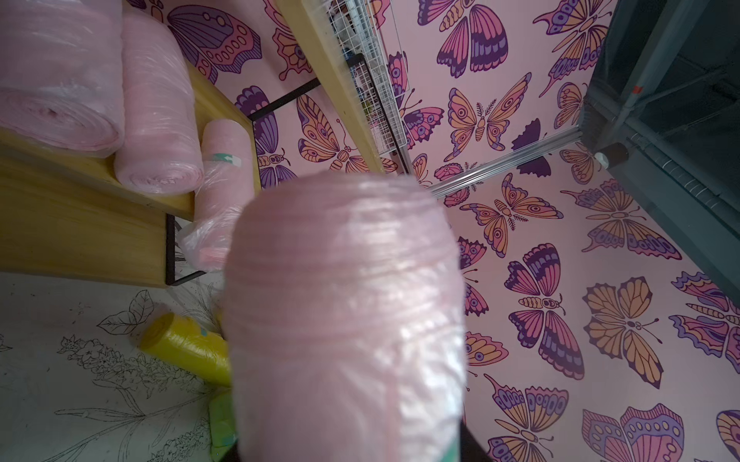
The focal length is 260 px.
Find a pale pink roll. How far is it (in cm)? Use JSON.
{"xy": [158, 158], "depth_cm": 18.0}
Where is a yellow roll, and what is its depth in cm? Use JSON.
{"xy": [175, 340], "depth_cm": 32.0}
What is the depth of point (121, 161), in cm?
17.7
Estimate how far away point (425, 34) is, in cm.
55.3
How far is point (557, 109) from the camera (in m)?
0.809
